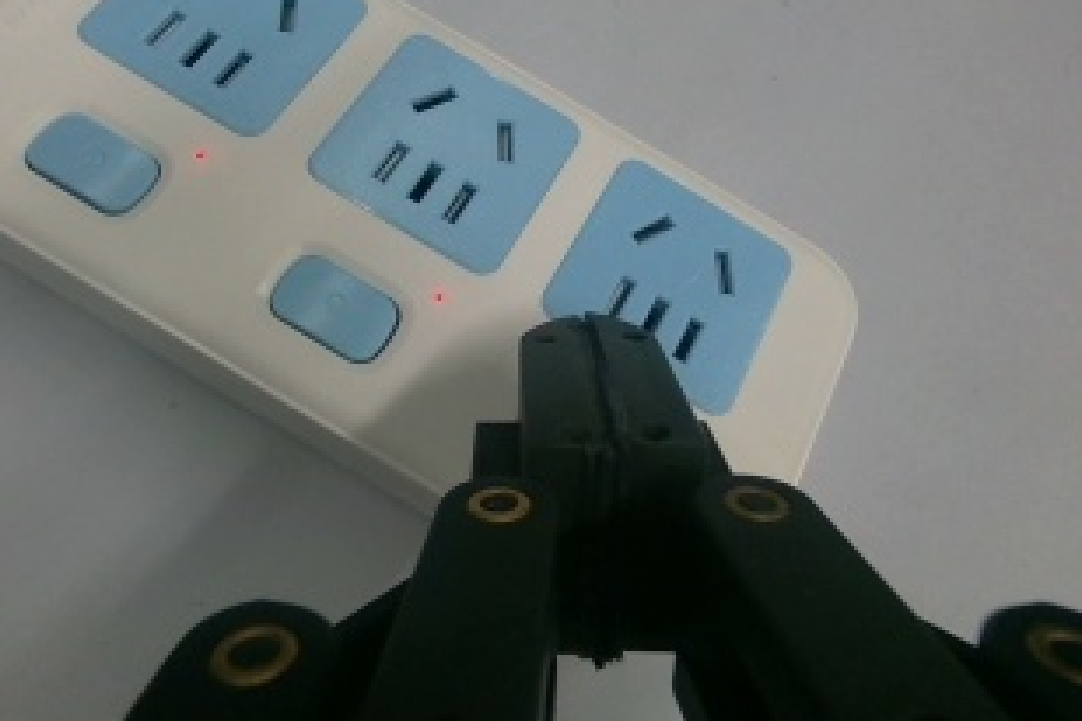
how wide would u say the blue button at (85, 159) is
1.1 cm
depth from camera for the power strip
11.7 cm
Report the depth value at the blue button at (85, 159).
11.2 cm
